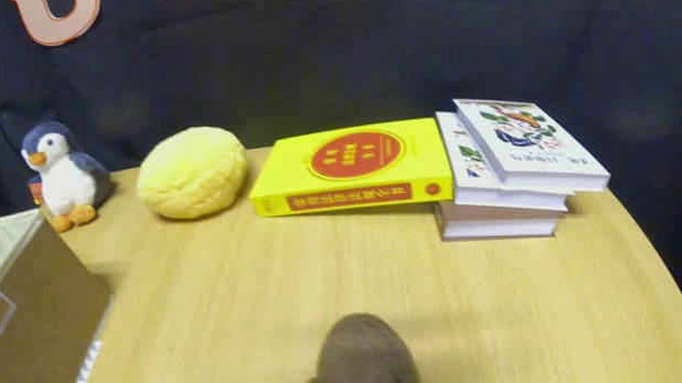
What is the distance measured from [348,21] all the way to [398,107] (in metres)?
0.198

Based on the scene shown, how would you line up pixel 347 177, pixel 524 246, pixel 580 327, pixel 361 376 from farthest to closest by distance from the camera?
pixel 347 177 → pixel 524 246 → pixel 580 327 → pixel 361 376

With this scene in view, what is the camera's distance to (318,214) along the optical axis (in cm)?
48.0

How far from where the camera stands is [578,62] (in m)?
0.527

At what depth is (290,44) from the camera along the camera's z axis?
59.1 cm

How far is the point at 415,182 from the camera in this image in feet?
1.403

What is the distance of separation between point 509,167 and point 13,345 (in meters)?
0.556

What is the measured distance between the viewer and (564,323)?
11.48 inches

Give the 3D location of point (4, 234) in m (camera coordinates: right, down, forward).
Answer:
(-0.405, 0.029, 0.301)

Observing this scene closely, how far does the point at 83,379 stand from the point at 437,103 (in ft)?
2.335

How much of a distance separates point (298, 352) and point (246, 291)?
106mm

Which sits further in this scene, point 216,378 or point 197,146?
point 197,146

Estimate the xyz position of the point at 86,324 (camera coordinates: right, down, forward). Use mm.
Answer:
(-299, 163, 322)

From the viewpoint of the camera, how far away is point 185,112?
69.9cm

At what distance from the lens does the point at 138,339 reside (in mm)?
327

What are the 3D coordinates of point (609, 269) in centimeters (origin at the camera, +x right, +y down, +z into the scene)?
(32.8, 8.3, 34.2)

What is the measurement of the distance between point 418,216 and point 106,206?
0.549 meters

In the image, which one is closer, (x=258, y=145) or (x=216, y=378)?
(x=216, y=378)

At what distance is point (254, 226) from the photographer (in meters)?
0.472

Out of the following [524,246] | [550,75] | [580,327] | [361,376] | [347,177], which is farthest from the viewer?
[550,75]

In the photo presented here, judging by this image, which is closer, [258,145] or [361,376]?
[361,376]

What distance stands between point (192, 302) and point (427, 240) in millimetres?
286

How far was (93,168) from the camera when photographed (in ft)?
1.785
